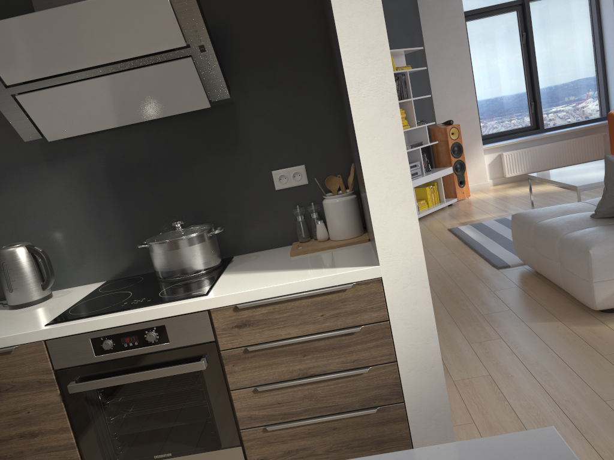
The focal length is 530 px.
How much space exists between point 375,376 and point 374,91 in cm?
96

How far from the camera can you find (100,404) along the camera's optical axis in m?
1.91

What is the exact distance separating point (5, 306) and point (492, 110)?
7.17m

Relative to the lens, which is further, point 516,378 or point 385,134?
point 516,378

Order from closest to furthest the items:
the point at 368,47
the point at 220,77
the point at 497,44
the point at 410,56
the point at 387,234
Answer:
the point at 368,47
the point at 387,234
the point at 220,77
the point at 410,56
the point at 497,44

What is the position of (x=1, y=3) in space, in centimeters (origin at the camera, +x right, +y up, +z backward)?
(-128, 95, -223)

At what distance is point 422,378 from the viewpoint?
1846 mm

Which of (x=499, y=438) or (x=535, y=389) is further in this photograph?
(x=535, y=389)

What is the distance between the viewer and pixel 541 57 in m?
7.70

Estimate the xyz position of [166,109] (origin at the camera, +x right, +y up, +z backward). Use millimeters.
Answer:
(-579, 497, -2199)

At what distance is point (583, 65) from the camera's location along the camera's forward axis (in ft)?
25.3

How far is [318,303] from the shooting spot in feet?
5.92

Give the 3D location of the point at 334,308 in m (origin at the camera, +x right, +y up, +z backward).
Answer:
(0.09, -0.27, -1.81)

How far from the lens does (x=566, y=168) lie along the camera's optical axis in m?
5.30

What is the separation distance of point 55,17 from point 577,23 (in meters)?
7.77

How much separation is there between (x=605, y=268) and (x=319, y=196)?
1.66m

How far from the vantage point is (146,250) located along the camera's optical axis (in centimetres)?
241

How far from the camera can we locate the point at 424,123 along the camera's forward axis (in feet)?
22.3

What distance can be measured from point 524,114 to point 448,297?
5.18 metres

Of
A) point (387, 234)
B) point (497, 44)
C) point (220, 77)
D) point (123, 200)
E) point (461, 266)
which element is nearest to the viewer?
point (387, 234)

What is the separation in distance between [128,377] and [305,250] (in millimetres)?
821

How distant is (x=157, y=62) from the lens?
6.78 ft
